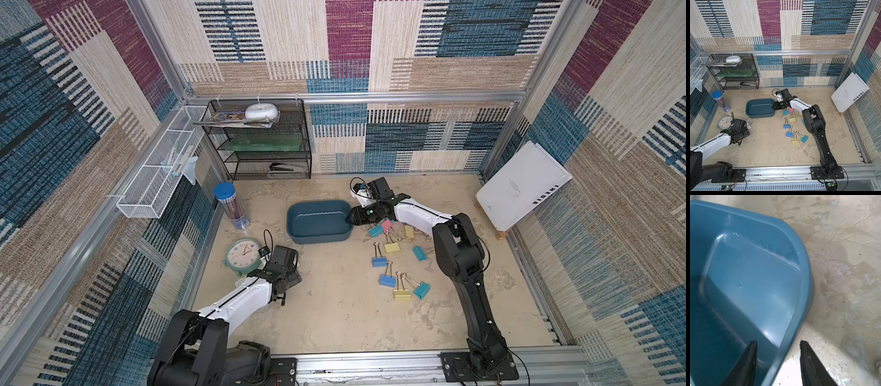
Side offset from my fingertips to the storage box near 741,271?
a. right by 64 mm
b. left by 64 mm
Answer:
b.
wrist camera vertical offset from the gripper axis to the storage box near 741,271
a. down by 20 mm
b. up by 20 mm
Answer:
b.
Please estimate how far the storage box near 741,271 lies ahead of the gripper tips along its pointing axis.
a. 116 mm
b. 22 mm
c. 67 mm
d. 39 mm
Answer:
a.
